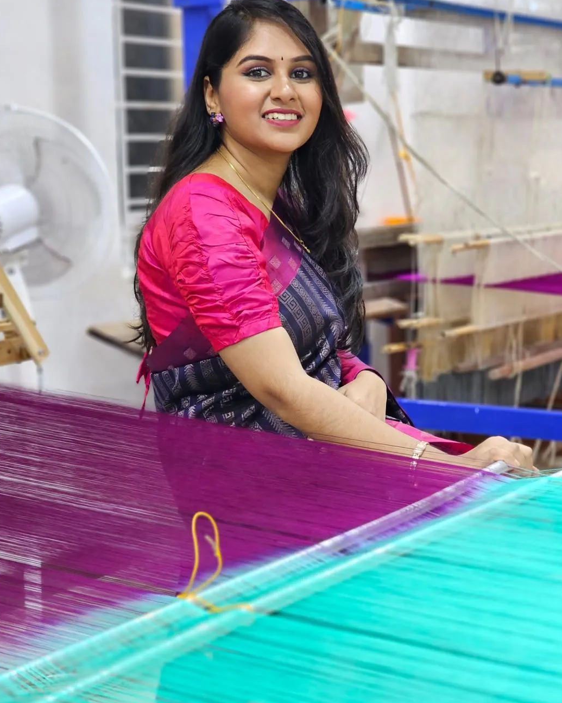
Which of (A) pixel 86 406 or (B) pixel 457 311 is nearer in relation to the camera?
(A) pixel 86 406

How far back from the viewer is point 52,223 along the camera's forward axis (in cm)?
306

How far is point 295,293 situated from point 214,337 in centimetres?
21

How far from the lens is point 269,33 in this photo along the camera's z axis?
140 cm

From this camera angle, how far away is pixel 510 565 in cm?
89

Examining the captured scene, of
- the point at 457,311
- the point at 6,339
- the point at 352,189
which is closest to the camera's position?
the point at 352,189

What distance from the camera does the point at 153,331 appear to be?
1429 millimetres

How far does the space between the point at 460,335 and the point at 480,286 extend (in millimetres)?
196

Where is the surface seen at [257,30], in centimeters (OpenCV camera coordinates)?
(-3, -47, 140)

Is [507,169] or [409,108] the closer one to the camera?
[507,169]

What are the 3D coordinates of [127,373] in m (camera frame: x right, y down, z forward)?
(-0.76, 0.11, 4.77)

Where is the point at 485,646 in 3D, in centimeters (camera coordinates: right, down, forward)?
(16, 23, 76)

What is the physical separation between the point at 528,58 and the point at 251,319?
2.76 metres

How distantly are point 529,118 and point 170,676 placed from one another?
3.25 meters

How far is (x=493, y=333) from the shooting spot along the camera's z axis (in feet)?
12.0

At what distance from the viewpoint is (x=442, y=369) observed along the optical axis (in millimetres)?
3546

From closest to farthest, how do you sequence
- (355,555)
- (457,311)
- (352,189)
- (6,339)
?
(355,555) → (352,189) → (6,339) → (457,311)

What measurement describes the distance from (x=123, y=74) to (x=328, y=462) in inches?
144

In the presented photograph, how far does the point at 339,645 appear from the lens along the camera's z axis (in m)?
0.77

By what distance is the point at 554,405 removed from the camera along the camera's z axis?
157 inches

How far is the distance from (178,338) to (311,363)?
0.21 m

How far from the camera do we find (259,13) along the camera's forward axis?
4.62 ft

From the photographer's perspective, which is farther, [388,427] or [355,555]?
[388,427]
